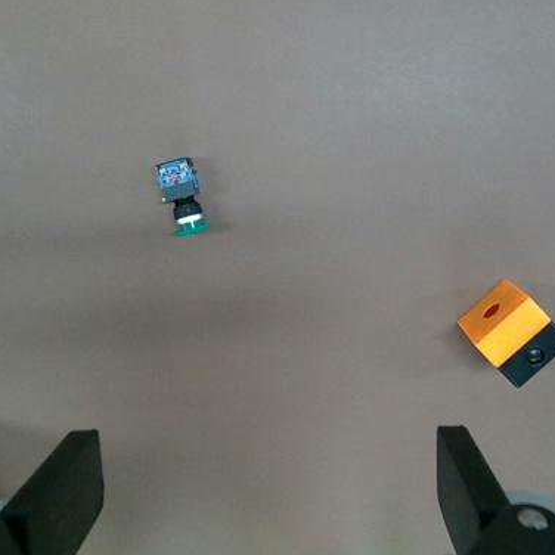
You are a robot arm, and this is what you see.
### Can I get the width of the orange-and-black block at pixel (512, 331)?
0.088 m

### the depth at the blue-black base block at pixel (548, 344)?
0.563 m

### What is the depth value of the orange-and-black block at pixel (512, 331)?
0.560 m

